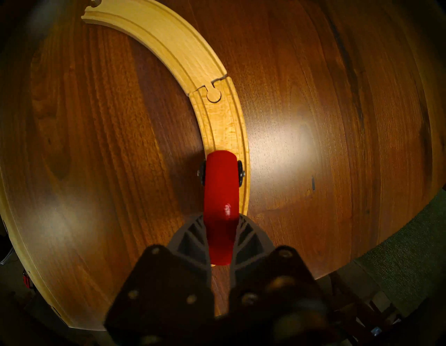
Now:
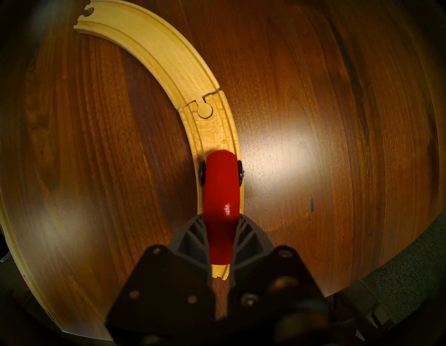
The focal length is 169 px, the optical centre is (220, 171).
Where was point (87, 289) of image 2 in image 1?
[97, 277]
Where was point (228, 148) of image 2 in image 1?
[235, 131]
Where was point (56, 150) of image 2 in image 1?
[66, 138]
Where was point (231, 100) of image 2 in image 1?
[237, 85]
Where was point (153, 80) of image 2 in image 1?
[162, 67]
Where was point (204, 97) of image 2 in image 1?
[213, 82]
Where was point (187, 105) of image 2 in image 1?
[197, 90]
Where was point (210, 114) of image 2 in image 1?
[219, 99]
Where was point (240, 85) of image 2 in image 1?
[245, 72]
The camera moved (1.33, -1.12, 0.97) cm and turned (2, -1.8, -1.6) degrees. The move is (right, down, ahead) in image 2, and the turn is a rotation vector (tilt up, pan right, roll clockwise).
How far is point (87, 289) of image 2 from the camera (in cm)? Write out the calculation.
Match in image 1: (97, 277)
Lens distortion: too large to triangulate
Estimated depth ≈ 15.8 cm
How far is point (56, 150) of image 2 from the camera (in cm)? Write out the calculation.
Match in image 1: (66, 138)
Lens distortion: too large to triangulate
Estimated depth ≈ 13.9 cm
